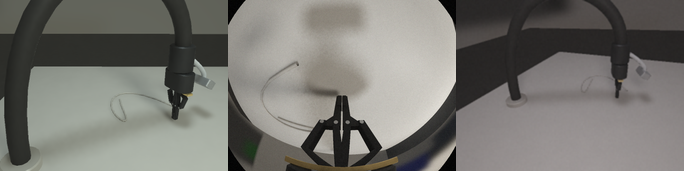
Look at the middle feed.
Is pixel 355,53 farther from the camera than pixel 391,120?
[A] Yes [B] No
[B] No
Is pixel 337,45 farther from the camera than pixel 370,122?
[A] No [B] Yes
[A] No
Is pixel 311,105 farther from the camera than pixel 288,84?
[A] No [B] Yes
[B] Yes
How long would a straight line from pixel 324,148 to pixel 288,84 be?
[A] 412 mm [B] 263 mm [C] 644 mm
[A] 412 mm
